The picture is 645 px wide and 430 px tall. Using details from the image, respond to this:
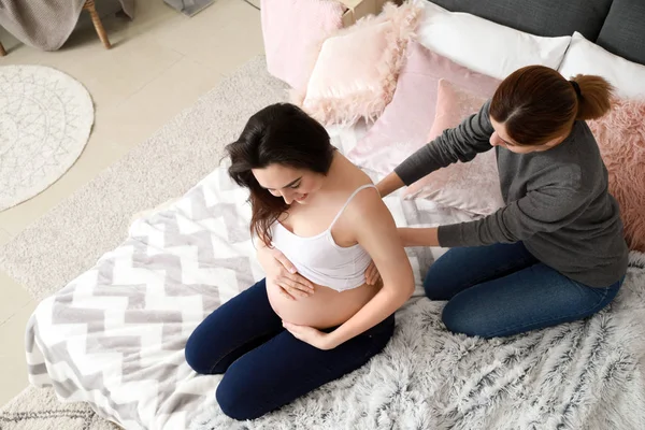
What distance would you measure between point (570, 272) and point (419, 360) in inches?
17.2

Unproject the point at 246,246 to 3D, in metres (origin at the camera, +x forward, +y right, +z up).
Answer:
(1.73, -0.23, -0.10)

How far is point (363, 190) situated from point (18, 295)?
5.11 feet

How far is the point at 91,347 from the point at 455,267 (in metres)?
1.01

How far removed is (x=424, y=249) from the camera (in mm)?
1695

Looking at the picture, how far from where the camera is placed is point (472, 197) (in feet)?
5.44

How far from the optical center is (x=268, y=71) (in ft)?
8.97

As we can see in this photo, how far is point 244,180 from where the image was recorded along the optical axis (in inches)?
48.3

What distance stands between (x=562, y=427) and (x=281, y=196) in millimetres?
811

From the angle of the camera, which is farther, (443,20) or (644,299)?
(443,20)

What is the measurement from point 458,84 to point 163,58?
5.49 feet

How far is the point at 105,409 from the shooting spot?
152 centimetres

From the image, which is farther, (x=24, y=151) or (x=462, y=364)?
(x=24, y=151)

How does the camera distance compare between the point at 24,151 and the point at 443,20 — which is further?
the point at 24,151

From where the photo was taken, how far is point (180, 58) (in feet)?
9.44

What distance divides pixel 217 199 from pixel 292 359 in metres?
0.68

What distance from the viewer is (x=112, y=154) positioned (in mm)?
2516

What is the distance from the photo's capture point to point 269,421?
1.36 metres

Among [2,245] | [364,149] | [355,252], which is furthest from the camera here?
[2,245]

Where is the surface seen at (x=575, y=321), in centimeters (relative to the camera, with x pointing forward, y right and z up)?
(146, 65, -28)

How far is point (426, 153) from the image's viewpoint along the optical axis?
4.78ft

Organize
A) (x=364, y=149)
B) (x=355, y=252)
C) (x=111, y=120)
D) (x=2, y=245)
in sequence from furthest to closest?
(x=111, y=120)
(x=2, y=245)
(x=364, y=149)
(x=355, y=252)

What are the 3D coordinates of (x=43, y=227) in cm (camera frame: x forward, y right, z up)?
(229, -112, -5)
